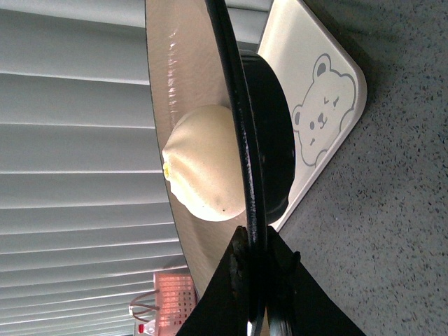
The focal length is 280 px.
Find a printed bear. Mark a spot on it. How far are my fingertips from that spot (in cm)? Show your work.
Where the fingertips would meet: at (246, 234), depth ~ 10.0 cm
Printed bear: at (329, 101), depth ~ 27.5 cm
Ahead = object depth - fingertip depth = 27.5 - 10.0 = 17.5 cm
Right of the fingertips ~ 9.6 cm
Down from the fingertips ~ -9.2 cm
Distance = sqrt(ahead**2 + right**2 + down**2) = sqrt(17.5**2 + 9.6**2 + (-9.2)**2) = 22.0 cm
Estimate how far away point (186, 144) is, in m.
0.147
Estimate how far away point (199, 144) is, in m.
0.143
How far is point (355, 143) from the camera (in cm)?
24.6
